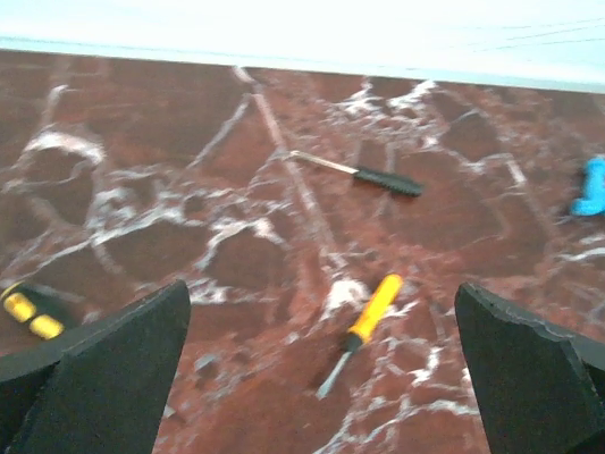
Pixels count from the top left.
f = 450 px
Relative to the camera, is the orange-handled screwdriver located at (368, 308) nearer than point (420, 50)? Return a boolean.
True

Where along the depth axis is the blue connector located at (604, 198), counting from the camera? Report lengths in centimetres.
51.0cm.

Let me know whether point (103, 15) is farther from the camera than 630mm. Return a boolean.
False

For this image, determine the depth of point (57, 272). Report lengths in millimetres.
355mm.

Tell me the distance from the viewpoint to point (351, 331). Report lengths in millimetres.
368mm.

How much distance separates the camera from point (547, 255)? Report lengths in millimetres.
477mm.

